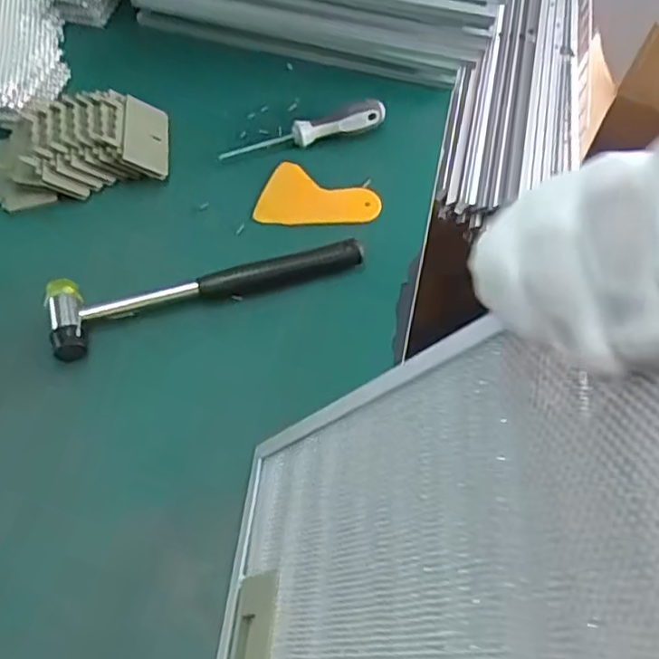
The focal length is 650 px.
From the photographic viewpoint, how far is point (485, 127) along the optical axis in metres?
1.060

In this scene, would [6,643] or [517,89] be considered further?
[517,89]

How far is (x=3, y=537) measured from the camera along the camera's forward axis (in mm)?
421

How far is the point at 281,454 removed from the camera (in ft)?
1.333

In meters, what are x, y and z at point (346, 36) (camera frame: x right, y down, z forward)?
(0.016, -0.278, 0.615)

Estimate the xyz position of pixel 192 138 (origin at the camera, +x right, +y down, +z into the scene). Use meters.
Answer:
(-0.128, -0.178, 0.603)

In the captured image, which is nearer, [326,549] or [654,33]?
[326,549]

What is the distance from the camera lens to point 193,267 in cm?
54.6

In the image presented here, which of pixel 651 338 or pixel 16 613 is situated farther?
pixel 16 613

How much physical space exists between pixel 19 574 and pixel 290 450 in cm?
19.6

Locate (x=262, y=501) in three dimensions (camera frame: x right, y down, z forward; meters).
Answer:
(-0.042, 0.109, 0.411)

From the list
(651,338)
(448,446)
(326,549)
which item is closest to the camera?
(651,338)

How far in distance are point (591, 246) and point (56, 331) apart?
0.383 metres

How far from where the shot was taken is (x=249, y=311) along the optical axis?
52.3cm

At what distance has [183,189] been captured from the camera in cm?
56.9

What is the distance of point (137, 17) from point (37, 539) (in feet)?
1.722

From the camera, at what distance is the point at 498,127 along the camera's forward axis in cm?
107.8

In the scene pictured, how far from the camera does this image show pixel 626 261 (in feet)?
0.631

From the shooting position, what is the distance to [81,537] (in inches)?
16.95

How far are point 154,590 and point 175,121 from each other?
41.6cm

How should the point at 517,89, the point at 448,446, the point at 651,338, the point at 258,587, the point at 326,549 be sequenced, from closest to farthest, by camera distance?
1. the point at 651,338
2. the point at 448,446
3. the point at 326,549
4. the point at 258,587
5. the point at 517,89

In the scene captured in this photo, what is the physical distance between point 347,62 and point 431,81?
86 mm

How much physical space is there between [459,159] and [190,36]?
0.317m
